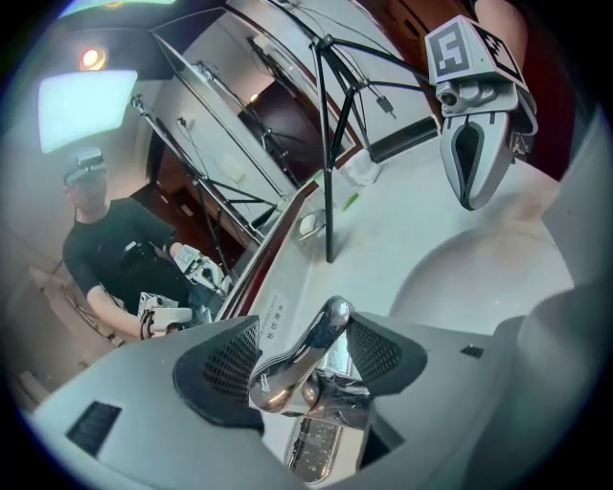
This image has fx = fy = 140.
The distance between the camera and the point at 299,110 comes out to 53.9 cm.
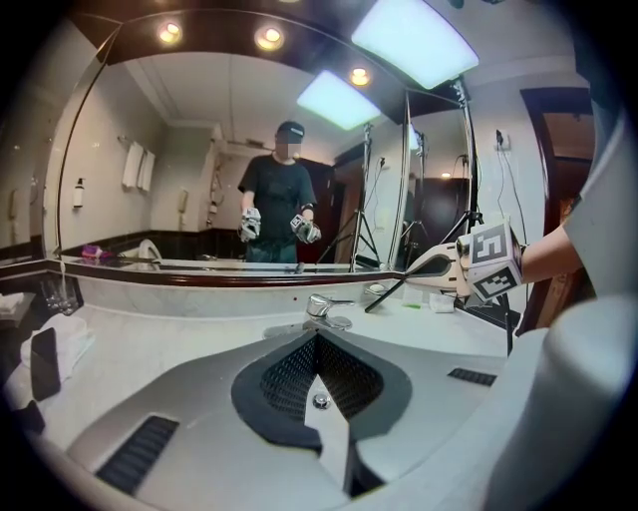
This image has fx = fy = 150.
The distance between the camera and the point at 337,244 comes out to 104.5 cm.
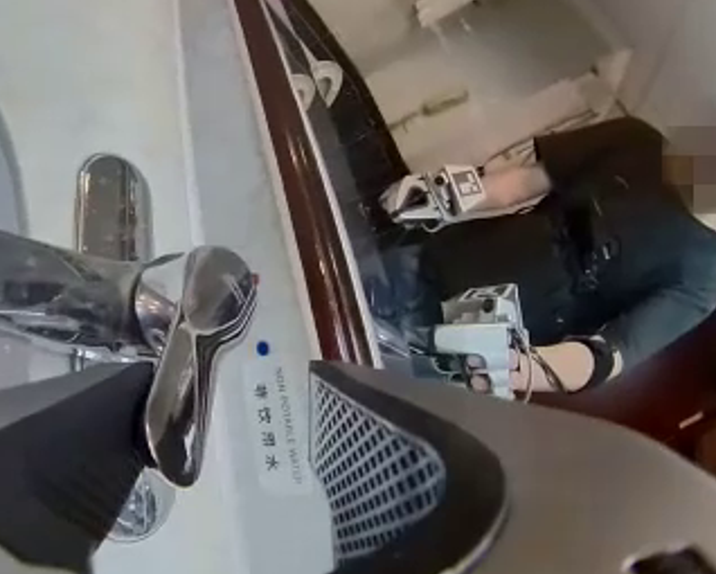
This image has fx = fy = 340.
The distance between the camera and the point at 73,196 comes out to 17.1 cm.
